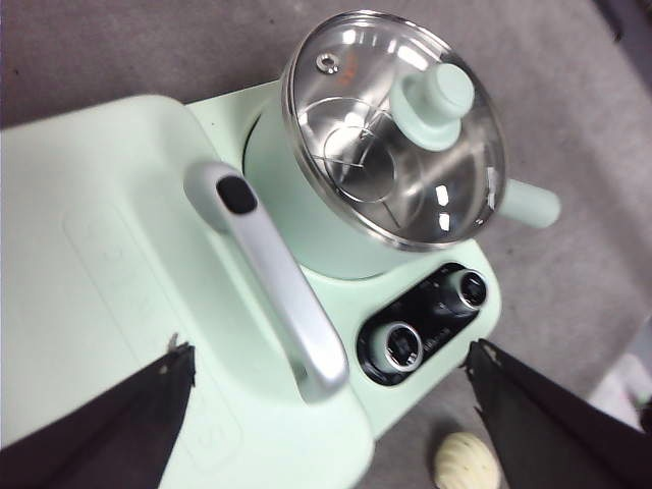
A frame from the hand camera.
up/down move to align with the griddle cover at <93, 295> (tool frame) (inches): 1.4 down
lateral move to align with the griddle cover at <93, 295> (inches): 4.8 to the left
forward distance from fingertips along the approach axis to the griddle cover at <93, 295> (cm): 10.4
